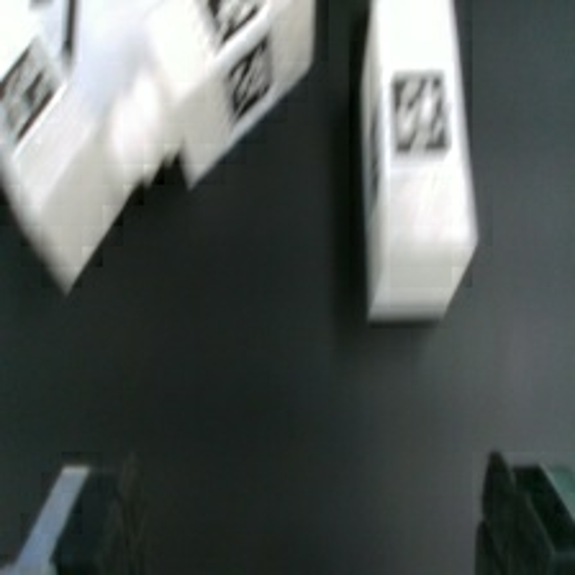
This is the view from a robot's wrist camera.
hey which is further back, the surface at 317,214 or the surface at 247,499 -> surface at 317,214
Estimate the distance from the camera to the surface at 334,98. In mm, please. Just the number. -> 190
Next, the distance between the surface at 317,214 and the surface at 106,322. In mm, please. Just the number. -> 92
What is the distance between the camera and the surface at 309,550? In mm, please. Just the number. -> 146
